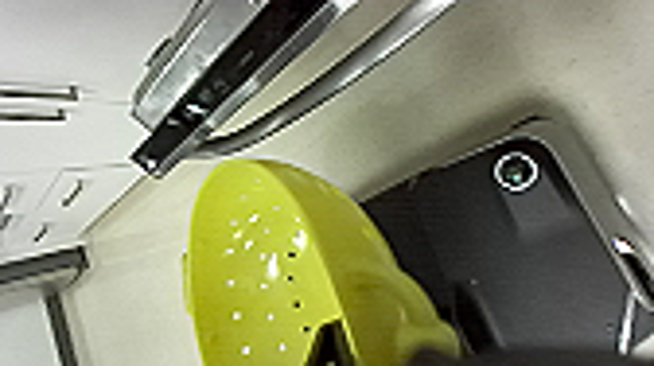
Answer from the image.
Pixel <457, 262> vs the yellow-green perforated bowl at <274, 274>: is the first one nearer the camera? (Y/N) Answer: N
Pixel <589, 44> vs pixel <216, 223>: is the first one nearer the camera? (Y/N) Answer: N
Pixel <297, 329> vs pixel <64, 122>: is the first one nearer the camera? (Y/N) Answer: Y
